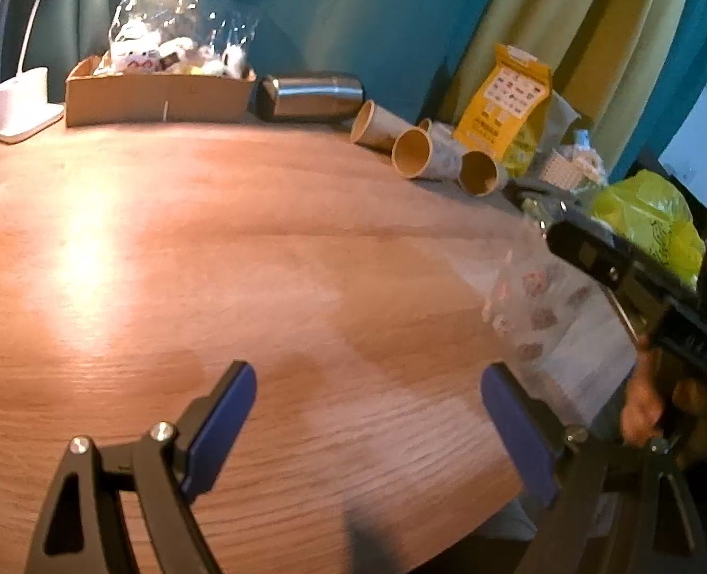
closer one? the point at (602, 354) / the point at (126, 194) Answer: point at (126, 194)
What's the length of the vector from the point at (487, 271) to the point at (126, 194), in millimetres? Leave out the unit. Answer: 354
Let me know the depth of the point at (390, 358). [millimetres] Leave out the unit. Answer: 202
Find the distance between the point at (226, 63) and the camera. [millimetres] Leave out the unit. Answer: 334
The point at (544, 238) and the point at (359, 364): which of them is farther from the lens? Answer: point at (359, 364)
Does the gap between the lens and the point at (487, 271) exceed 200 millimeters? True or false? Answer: true
